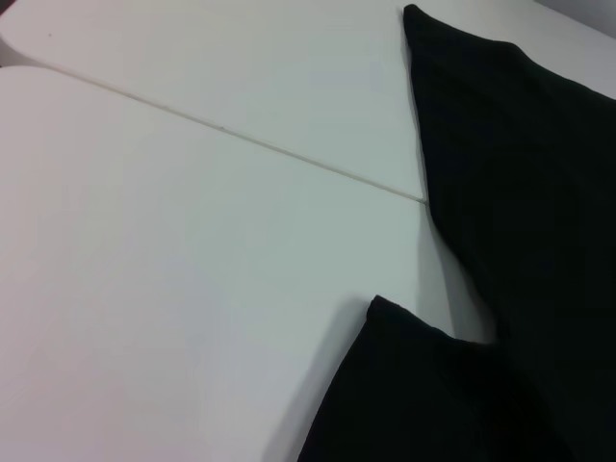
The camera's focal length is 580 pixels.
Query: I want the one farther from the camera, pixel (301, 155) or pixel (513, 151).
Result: pixel (513, 151)
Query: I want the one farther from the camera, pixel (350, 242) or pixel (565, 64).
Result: pixel (565, 64)
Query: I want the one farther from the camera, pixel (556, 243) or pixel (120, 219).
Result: pixel (556, 243)
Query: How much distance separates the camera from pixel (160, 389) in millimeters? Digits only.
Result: 212
